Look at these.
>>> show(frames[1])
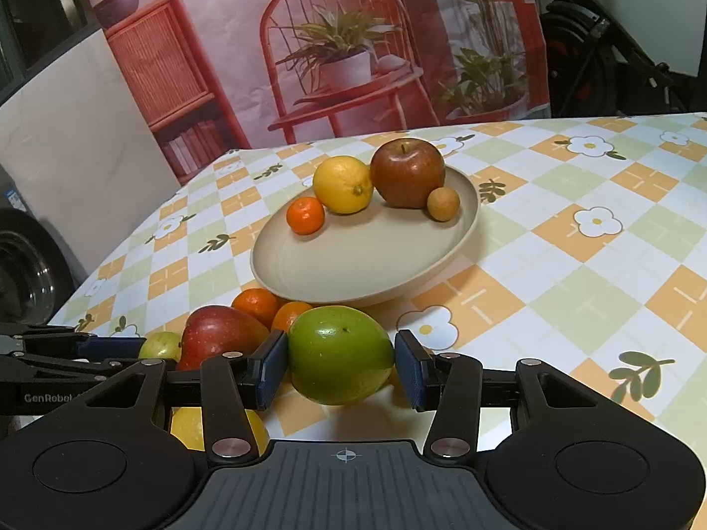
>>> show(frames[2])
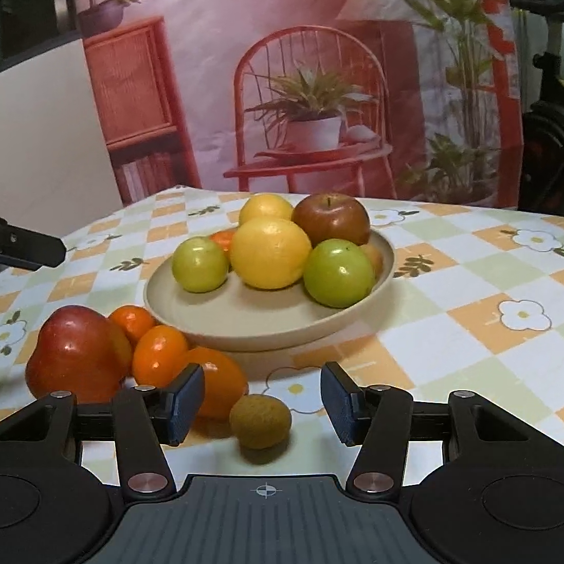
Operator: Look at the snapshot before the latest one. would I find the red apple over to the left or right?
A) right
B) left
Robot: B
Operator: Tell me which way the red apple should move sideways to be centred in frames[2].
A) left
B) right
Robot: B
